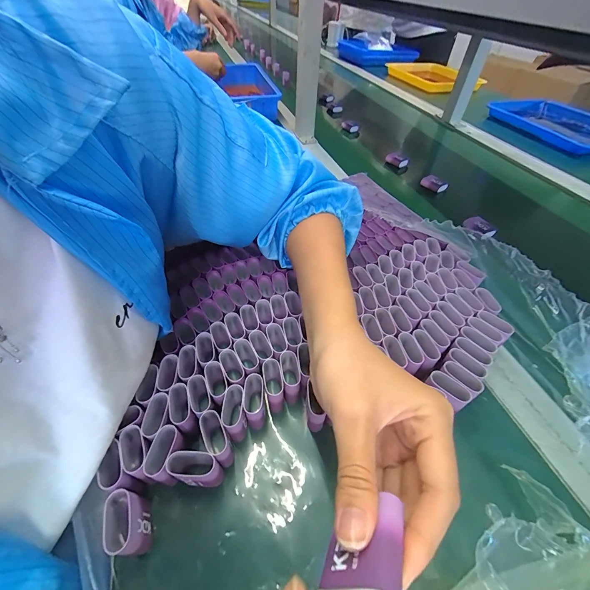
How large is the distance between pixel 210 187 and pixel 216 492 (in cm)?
25.3

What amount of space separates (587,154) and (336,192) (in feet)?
2.735

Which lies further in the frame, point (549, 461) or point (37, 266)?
point (549, 461)

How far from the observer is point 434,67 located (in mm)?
1182

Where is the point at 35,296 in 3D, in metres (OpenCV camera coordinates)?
(-0.147, 0.001, 0.163)

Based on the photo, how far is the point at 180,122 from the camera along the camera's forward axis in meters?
0.200

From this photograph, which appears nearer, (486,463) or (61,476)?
(61,476)

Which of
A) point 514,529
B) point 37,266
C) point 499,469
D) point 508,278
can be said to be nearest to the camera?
point 37,266

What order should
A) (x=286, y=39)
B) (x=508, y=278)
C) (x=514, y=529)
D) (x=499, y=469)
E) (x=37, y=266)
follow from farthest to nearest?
1. (x=286, y=39)
2. (x=508, y=278)
3. (x=499, y=469)
4. (x=514, y=529)
5. (x=37, y=266)

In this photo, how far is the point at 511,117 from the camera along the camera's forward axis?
795 mm

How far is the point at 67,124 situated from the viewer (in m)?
0.143

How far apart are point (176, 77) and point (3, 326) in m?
0.180

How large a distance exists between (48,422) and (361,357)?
0.661 feet

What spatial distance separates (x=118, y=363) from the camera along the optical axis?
21.1cm

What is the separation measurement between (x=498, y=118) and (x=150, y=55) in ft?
3.321

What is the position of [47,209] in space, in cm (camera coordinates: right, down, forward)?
(-12.9, -4.4, 15.0)

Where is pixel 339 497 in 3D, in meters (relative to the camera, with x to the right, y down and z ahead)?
(0.021, 0.094, 0.134)

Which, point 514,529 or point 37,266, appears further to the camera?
point 514,529

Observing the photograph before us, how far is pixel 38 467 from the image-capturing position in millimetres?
182

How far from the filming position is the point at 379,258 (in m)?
0.361

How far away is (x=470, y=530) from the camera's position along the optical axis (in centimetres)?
21.5

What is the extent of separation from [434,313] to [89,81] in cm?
31.9

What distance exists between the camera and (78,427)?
194mm
